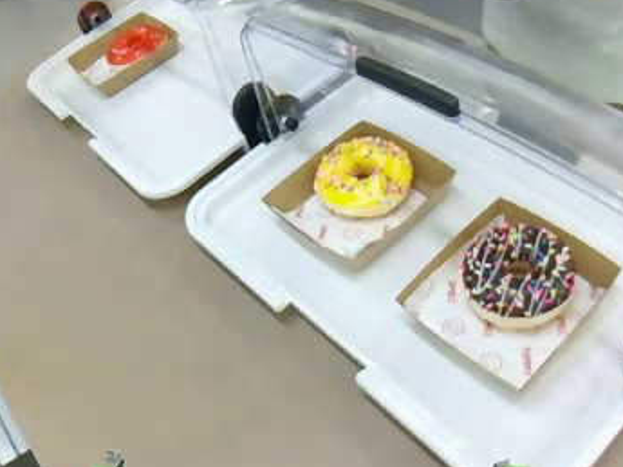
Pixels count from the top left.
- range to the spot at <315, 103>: 0.728 metres.
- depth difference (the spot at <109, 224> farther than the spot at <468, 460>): 0.278 metres.
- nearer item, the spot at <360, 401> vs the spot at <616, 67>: The spot at <360, 401>.
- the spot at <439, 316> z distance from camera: 0.530 metres.
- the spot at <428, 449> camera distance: 0.473 metres.
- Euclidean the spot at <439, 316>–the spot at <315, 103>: 0.308 metres.
